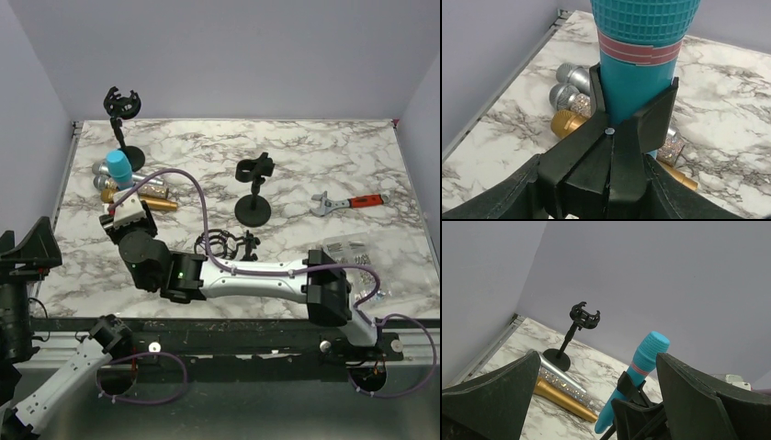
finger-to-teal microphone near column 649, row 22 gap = 70 mm
